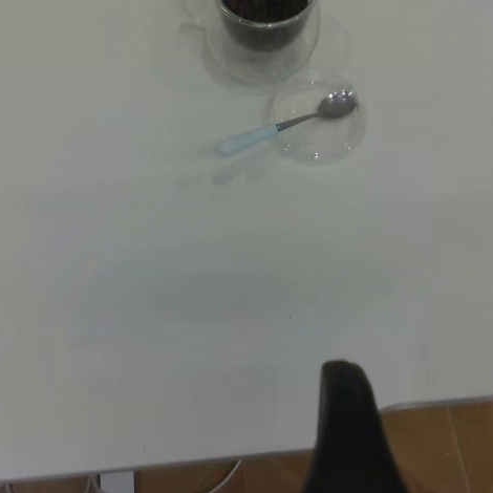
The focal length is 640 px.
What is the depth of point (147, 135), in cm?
56.2
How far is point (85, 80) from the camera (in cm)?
58.7
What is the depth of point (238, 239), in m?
0.52
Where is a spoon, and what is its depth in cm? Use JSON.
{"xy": [341, 102], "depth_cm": 57.2}
